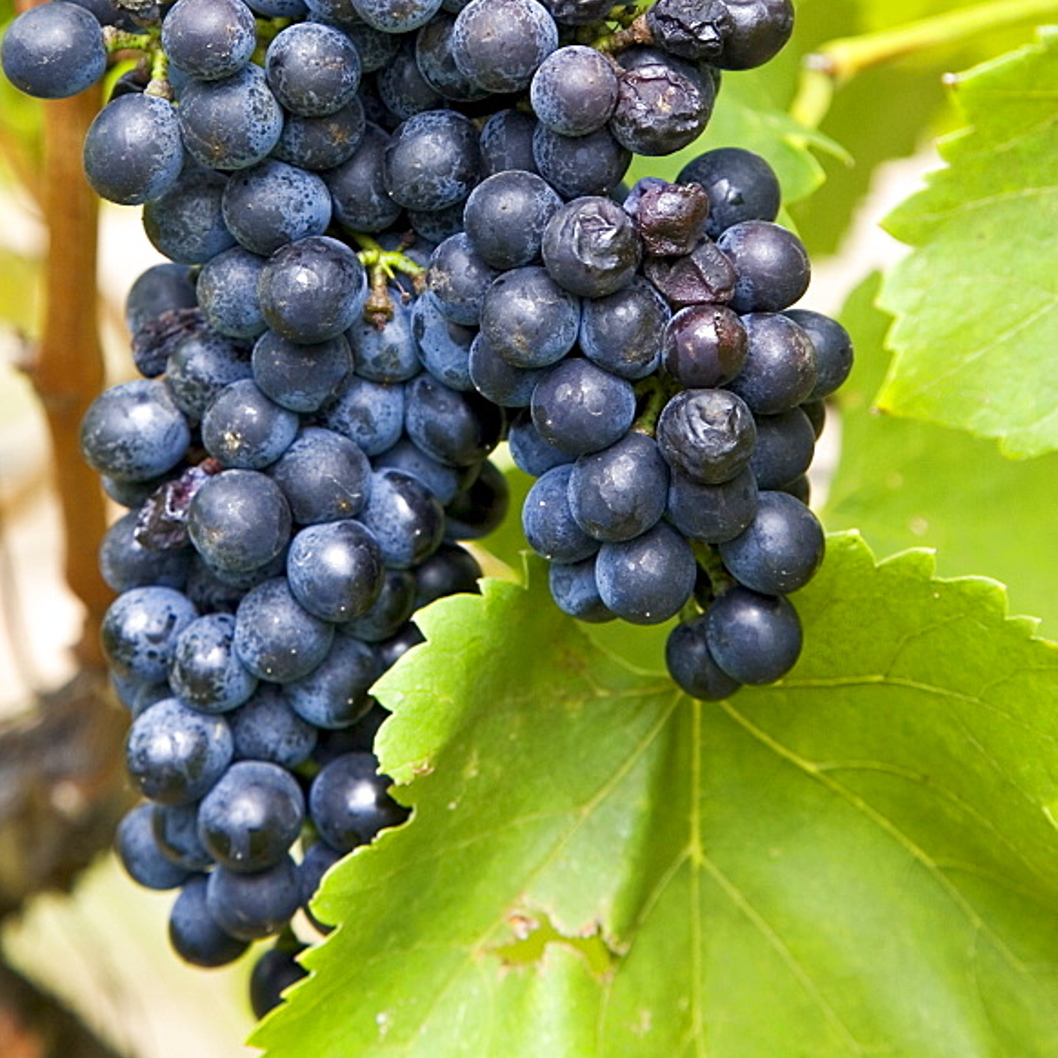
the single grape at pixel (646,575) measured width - 0.5 in
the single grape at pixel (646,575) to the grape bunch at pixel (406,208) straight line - 2.5 in
